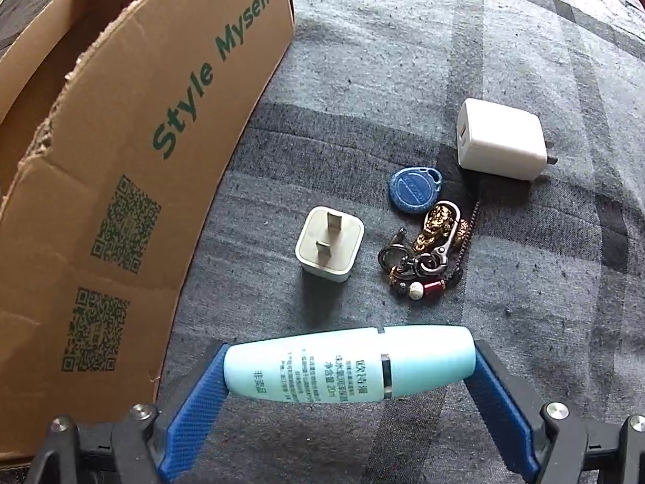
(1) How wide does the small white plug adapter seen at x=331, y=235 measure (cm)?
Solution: 2.7
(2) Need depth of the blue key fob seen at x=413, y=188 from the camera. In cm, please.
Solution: 17.3
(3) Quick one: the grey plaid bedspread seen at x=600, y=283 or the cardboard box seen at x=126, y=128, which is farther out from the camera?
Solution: grey plaid bedspread
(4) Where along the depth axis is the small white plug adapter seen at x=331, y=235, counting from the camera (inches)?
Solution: 5.7
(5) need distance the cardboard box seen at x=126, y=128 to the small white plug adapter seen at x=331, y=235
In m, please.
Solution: 0.098
